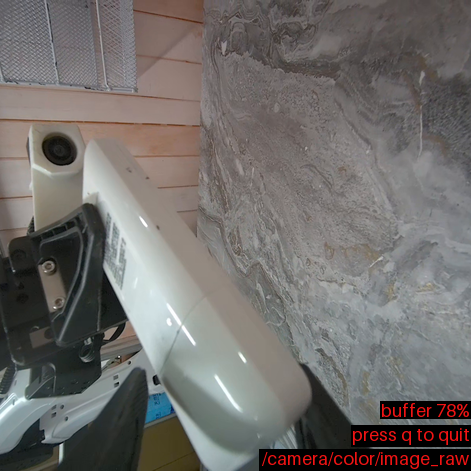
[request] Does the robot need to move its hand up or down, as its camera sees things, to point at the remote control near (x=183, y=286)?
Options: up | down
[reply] up
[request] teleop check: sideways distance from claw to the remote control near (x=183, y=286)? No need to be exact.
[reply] 9 millimetres left
